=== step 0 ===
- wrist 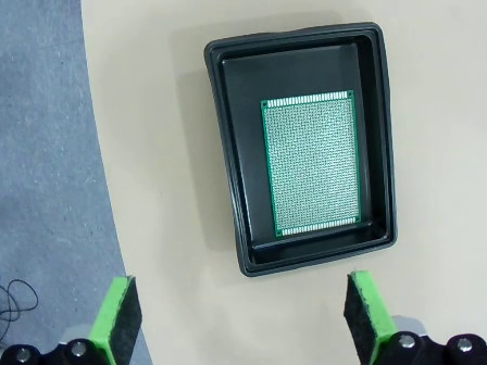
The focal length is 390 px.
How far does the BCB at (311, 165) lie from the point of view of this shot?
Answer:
Roughly 0.327 metres.
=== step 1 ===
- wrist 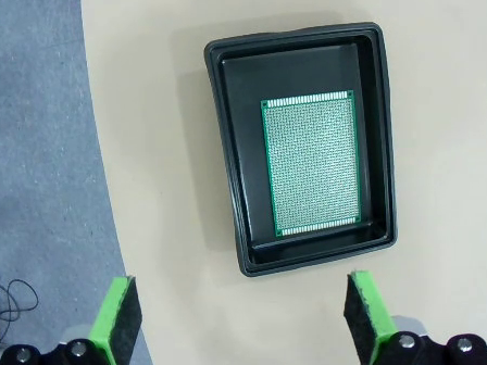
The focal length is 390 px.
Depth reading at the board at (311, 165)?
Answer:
It's roughly 0.327 metres from the lens.
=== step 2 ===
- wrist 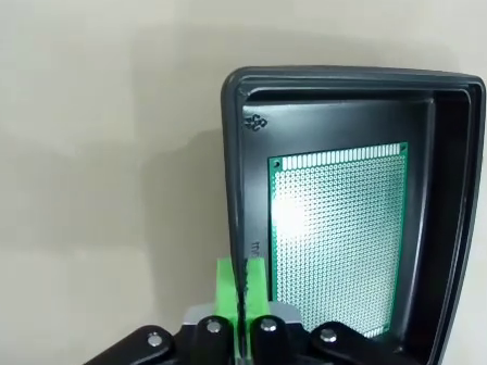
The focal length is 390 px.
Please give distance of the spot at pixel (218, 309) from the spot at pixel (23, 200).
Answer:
0.103 metres or so.
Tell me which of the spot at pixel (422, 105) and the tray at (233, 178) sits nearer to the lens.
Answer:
The tray at (233, 178), I think.
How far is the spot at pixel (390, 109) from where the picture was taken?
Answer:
Approximately 0.162 metres.
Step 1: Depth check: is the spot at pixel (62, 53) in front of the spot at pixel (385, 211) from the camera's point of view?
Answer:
No.
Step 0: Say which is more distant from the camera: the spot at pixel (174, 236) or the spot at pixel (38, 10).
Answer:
Probably the spot at pixel (38, 10).
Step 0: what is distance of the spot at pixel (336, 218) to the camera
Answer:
Close to 0.342 metres.
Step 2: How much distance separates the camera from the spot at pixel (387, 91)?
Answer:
Close to 0.153 metres.
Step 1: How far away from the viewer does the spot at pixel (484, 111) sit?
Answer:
Depth: 0.331 metres.
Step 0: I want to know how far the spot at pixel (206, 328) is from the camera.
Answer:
Maybe 0.366 metres.
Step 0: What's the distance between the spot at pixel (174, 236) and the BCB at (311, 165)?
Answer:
It's about 0.132 metres.
